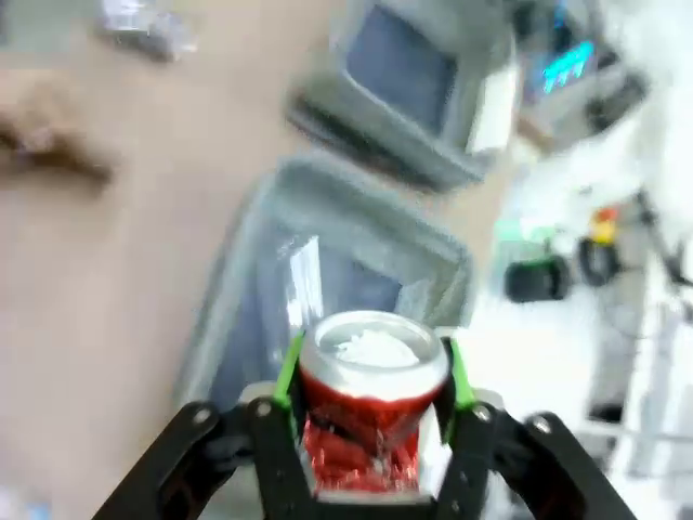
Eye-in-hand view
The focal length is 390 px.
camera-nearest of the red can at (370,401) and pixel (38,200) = the red can at (370,401)
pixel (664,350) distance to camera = 29.0 inches
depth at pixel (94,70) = 13.0 inches
